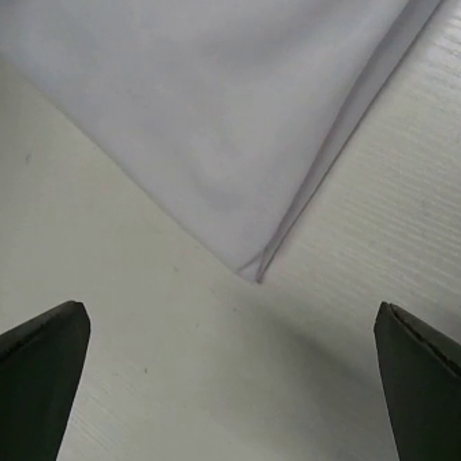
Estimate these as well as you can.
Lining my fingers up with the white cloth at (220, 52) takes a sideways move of 0.9 centimetres left.
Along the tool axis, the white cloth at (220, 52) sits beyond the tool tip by 13.7 centimetres.
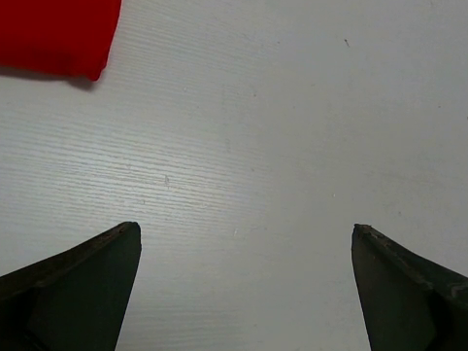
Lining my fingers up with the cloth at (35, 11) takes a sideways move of 15.4 centimetres left.
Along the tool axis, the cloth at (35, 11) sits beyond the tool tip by 18.5 centimetres.
